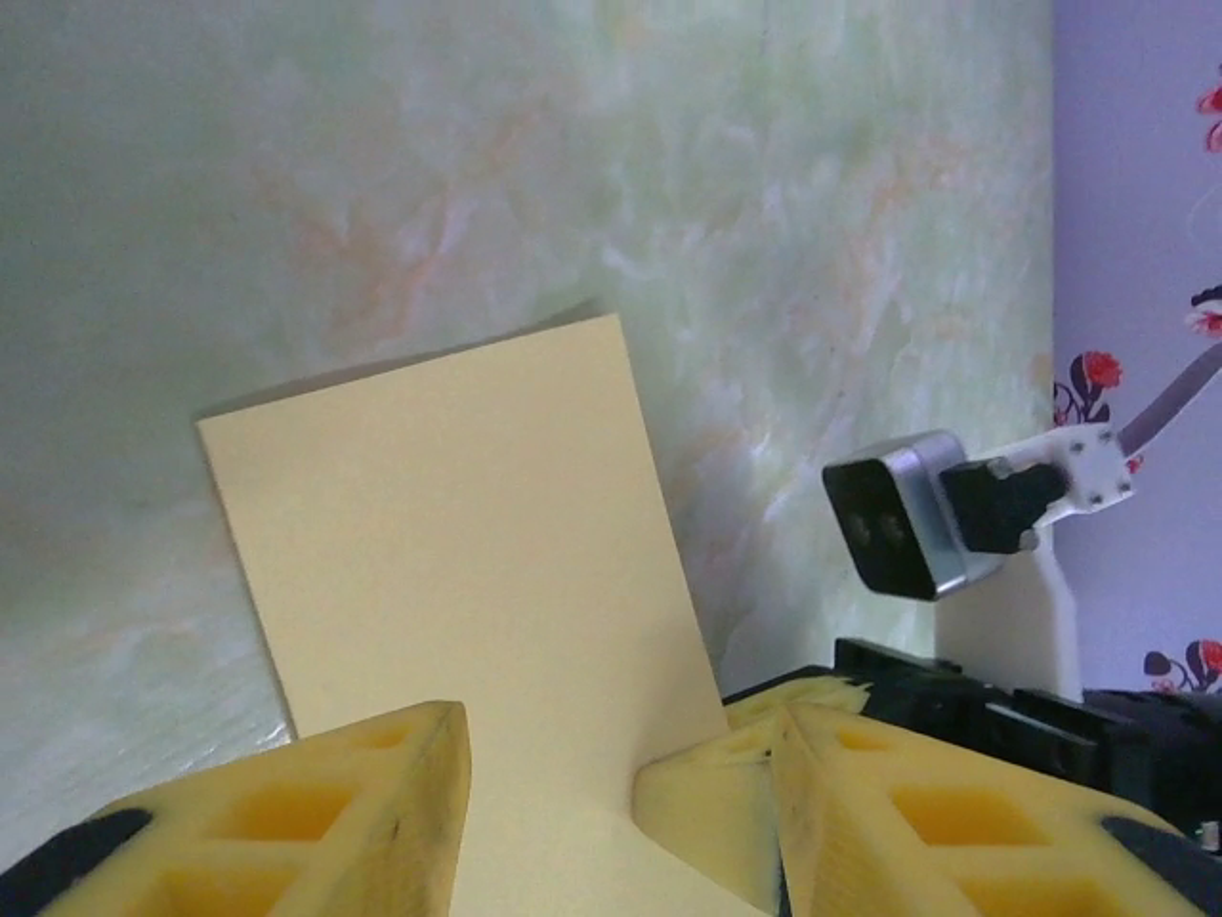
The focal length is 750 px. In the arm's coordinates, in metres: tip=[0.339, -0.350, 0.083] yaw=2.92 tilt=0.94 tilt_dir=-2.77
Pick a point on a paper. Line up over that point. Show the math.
Paper: pixel (451, 530)
Going straight down, the gripper lands at: (346, 602)
Offset right in the picture ≈ 0.024 m
Offset up in the picture ≈ 0.012 m
Picture right, in the arm's axes = (cos(yaw), sin(yaw)) = (cos(2.92), sin(2.92)) = (-0.976, 0.220)
Picture up, in the arm's axes = (-sin(yaw), cos(yaw)) = (-0.220, -0.976)
Move = offset right * picture right + offset up * picture up = 0.024 * (-0.976, 0.220) + 0.012 * (-0.220, -0.976) = (-0.026, -0.006) m
New position = tip + move = (0.339, -0.350) + (-0.026, -0.006) = (0.313, -0.356) m
Distance to move = sqrt((-0.026)^2 + (-0.006)^2) = 0.027 m
Lined up to begin with (within 0.02 m)? 0.027 >= 0.02, so no
